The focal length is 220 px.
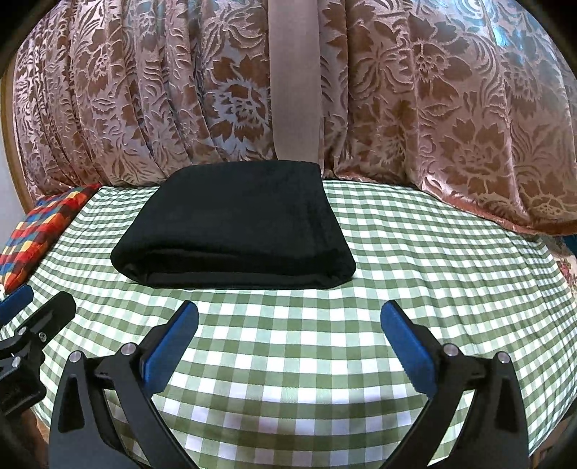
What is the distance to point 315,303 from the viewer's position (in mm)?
230

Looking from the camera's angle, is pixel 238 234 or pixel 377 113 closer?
pixel 238 234

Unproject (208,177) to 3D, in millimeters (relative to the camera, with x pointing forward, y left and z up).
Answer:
(319, 123, 99)

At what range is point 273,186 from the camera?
0.296 metres

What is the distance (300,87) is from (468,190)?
0.414 meters

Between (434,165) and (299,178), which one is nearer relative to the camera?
(299,178)

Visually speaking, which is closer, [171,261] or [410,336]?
[410,336]

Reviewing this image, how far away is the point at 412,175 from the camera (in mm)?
411

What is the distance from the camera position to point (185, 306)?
99 millimetres

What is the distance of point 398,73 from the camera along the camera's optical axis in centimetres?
25.2

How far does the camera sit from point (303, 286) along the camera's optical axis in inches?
9.54

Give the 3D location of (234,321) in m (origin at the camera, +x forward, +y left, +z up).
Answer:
(0.211, 0.055, -0.081)

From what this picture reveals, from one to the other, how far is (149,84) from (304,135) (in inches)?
13.57

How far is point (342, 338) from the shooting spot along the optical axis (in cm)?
19.5

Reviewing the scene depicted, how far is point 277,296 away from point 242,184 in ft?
0.532

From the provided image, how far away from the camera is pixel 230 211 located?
256 mm

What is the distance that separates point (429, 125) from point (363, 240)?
0.952ft
